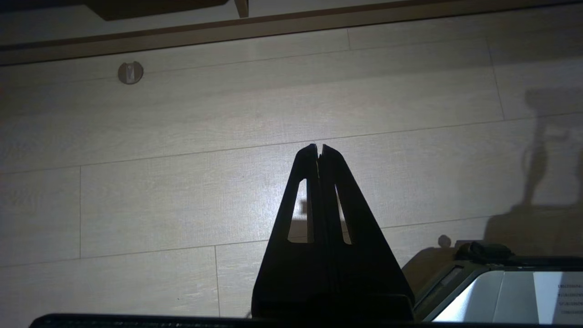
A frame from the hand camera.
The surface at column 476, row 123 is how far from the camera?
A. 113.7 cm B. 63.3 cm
B
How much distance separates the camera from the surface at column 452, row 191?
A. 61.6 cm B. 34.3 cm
A
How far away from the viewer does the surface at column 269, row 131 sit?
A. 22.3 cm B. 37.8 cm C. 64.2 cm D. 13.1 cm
C
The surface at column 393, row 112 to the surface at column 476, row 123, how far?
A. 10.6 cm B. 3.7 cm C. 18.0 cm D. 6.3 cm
C
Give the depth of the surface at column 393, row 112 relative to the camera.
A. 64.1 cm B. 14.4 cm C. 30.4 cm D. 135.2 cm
A
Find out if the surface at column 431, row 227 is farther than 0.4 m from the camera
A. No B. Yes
B
